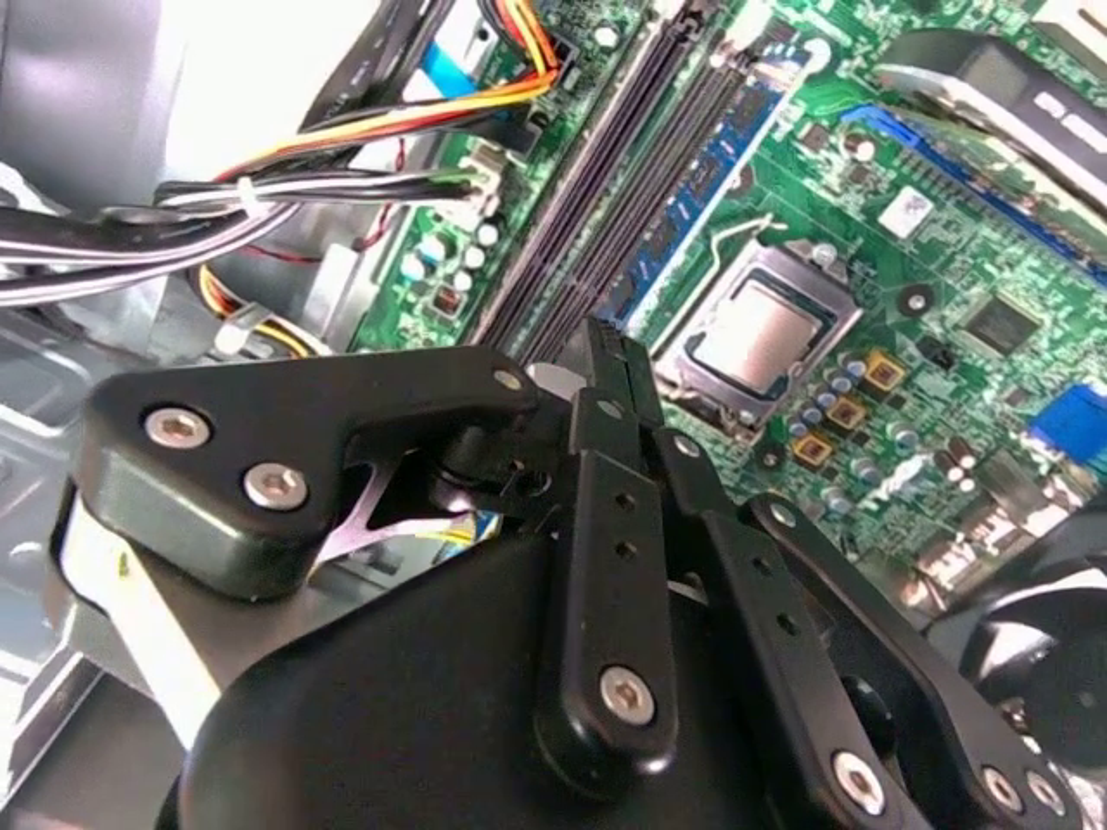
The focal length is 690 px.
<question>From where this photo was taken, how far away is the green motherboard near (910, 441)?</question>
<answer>The z-distance from the camera to the green motherboard near (910, 441) is 24.5cm.</answer>
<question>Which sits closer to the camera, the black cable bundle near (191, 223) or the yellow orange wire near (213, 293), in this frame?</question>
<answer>Of the black cable bundle near (191, 223) and the yellow orange wire near (213, 293), the lower depth value goes to the black cable bundle.</answer>
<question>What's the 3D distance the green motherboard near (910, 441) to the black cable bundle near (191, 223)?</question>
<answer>From the green motherboard near (910, 441) to the black cable bundle near (191, 223) it is 23.9cm.</answer>
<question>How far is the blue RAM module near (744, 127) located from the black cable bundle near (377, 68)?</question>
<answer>Straight-line distance, the blue RAM module near (744, 127) to the black cable bundle near (377, 68): 10.4cm.</answer>
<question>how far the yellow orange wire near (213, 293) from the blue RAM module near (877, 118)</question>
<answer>Taking depth into account, the yellow orange wire near (213, 293) and the blue RAM module near (877, 118) are 20.1cm apart.</answer>
